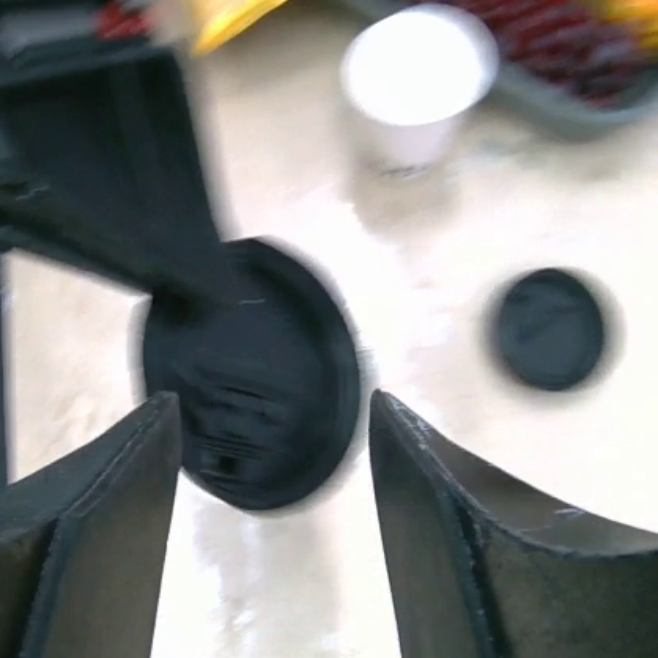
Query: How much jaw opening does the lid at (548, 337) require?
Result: Edge to edge, the lid at (548, 337) spans 85 millimetres.
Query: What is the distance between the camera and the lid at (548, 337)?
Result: The lid at (548, 337) is at a depth of 468 millimetres.
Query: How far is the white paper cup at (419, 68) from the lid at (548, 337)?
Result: The white paper cup at (419, 68) and the lid at (548, 337) sit about 219 millimetres from each other.
